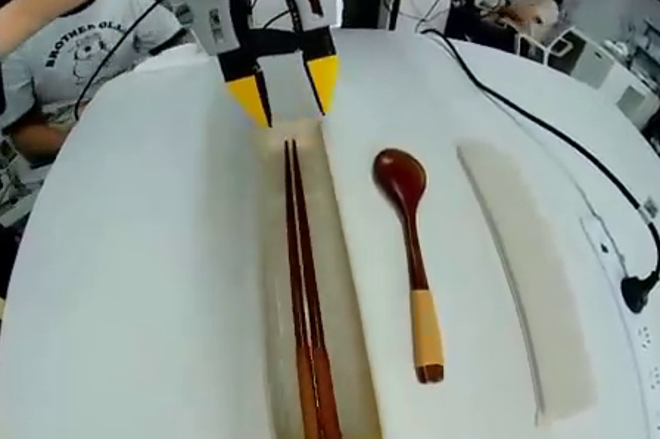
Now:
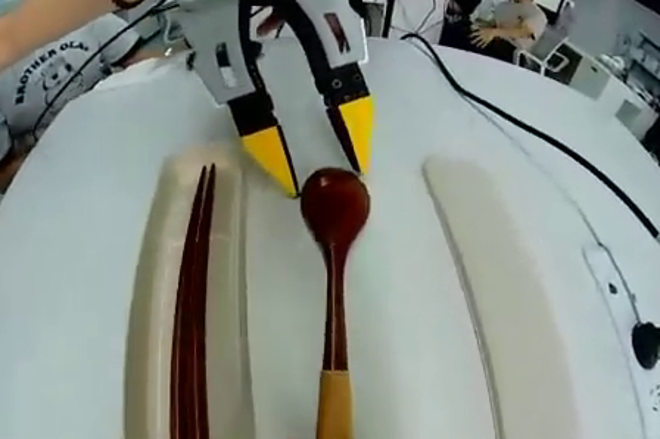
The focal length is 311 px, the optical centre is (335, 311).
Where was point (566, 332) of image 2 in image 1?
[569, 275]
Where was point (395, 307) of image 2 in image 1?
[450, 249]
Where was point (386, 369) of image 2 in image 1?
[449, 291]
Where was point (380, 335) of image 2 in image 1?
[442, 268]
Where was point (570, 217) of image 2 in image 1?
[570, 192]
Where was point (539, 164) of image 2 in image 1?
[544, 148]
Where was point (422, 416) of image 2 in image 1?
[476, 325]
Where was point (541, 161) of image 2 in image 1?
[545, 146]
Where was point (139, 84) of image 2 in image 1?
[180, 67]
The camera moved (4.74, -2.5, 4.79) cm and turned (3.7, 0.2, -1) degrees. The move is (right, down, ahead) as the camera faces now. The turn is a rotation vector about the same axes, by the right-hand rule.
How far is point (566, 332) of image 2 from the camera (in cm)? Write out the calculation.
Same point in image 1: (569, 275)
Lens distortion: too large to triangulate
Depth by eye ~ 14.9 cm
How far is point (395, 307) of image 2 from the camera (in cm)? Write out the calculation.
Same point in image 1: (450, 249)
Lens distortion: too large to triangulate
Depth by eye ~ 15.0 cm
